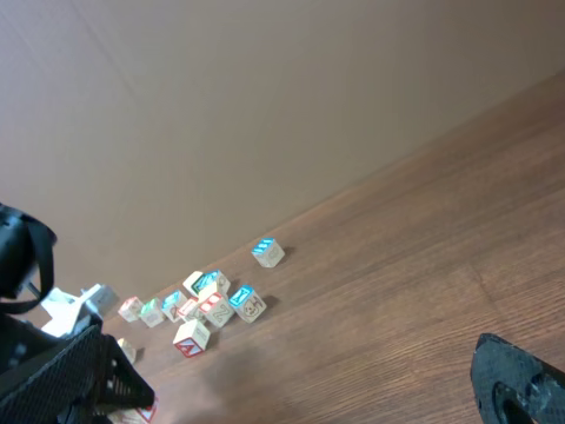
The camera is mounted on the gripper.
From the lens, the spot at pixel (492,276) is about 32 cm away.
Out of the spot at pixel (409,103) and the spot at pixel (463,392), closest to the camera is the spot at pixel (463,392).
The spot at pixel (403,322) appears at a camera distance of 33 cm.
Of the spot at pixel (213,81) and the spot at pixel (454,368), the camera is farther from the spot at pixel (213,81).
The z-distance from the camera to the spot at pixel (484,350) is 9 cm.
